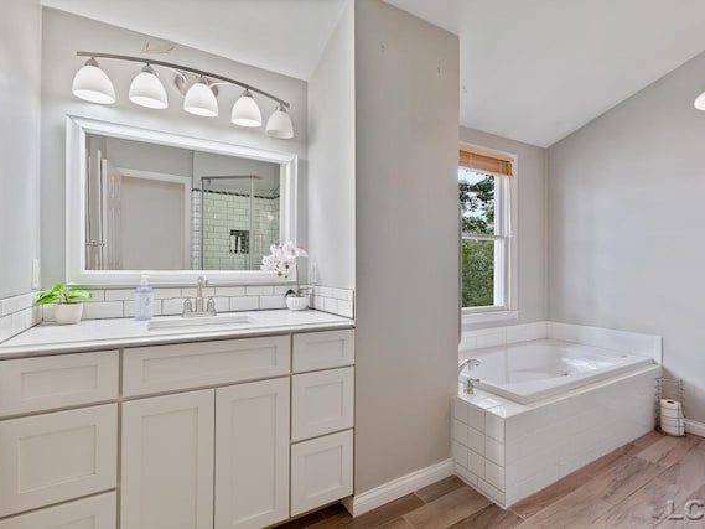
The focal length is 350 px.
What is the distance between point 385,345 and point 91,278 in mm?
1407

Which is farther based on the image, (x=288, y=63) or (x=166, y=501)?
(x=288, y=63)

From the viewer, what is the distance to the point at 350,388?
161 centimetres

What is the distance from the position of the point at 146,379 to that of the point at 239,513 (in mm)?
648

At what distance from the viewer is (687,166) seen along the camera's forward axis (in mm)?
2389

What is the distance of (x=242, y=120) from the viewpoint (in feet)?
6.32

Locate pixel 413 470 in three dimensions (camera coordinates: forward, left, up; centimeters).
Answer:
(179, -31, -104)

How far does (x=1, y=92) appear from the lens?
118cm

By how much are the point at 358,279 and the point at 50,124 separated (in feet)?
5.01

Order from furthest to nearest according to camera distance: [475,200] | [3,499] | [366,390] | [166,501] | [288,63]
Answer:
[475,200] > [288,63] > [366,390] > [166,501] > [3,499]

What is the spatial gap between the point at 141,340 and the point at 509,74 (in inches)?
99.2

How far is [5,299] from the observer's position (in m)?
1.20

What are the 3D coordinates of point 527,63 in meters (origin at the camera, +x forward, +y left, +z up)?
(2.19, -1.09, 1.25)

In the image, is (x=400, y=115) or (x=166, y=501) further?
(x=400, y=115)

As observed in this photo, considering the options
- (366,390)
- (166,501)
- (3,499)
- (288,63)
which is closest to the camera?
(3,499)

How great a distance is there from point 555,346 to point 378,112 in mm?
2521

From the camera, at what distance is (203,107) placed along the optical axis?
71.3 inches

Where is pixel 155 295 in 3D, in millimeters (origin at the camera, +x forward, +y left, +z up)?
(1774, 974, -153)

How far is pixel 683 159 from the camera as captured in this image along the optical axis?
94.8 inches

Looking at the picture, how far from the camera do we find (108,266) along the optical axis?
170cm

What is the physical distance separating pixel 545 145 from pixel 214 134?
2.83 meters

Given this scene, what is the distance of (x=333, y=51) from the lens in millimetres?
1850

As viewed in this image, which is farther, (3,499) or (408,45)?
(408,45)
